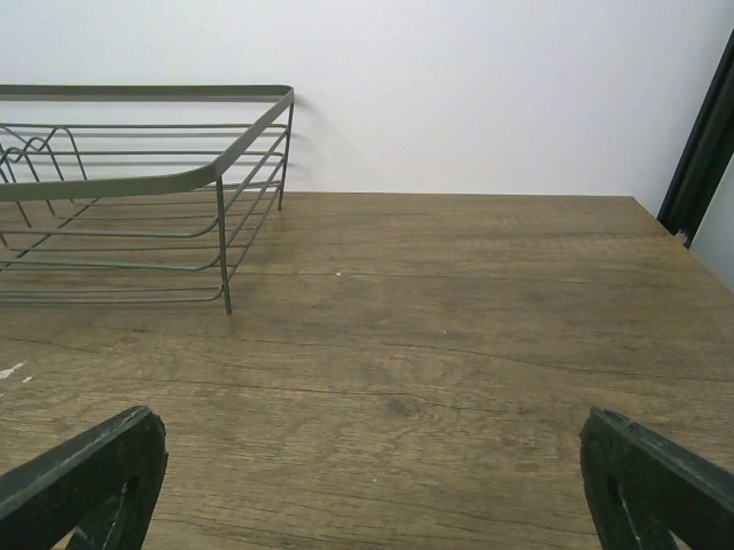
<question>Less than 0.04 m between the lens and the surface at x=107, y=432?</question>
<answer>No</answer>
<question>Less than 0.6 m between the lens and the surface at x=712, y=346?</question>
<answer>Yes</answer>
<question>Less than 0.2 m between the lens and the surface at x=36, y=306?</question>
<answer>No</answer>
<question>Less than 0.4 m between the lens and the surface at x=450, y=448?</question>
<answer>Yes</answer>
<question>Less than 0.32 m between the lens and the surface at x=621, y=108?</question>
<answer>No</answer>
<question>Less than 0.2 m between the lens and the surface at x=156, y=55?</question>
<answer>No</answer>
